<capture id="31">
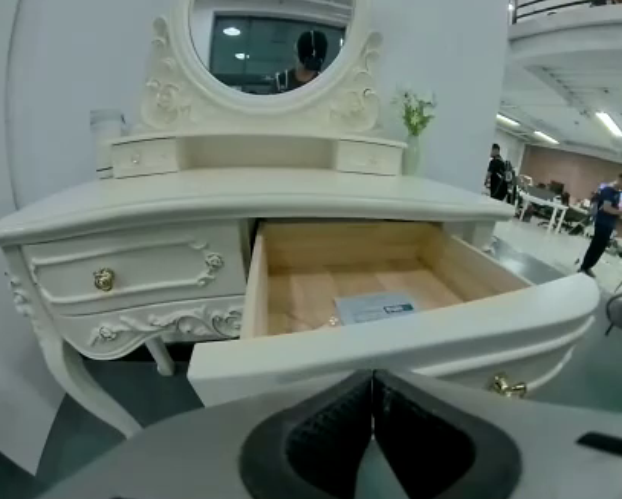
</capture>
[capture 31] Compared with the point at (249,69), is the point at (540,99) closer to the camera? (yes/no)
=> no
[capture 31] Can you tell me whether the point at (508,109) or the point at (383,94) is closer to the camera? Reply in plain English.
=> In the comparison between the point at (508,109) and the point at (383,94), the closer to the camera is the point at (383,94).
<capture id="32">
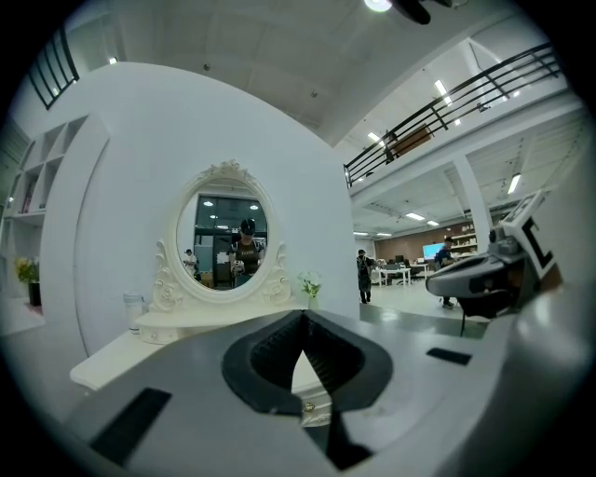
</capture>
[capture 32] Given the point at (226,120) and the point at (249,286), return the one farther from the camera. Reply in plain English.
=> From the camera's viewpoint, the farther of the point at (226,120) and the point at (249,286) is the point at (226,120).
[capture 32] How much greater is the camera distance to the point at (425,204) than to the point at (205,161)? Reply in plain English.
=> Relative to the point at (205,161), the point at (425,204) is further back by 246.5 cm.
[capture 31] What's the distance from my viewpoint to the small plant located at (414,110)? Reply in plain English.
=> The small plant located at (414,110) appears at a camera distance of 53.1 cm.
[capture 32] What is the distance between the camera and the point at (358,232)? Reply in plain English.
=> The photo places the point at (358,232) at a depth of 481.5 cm.
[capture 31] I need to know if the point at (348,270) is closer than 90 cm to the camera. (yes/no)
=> yes
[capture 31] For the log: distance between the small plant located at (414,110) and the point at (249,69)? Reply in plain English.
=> The real-world distance between the small plant located at (414,110) and the point at (249,69) is approximately 46.4 cm.
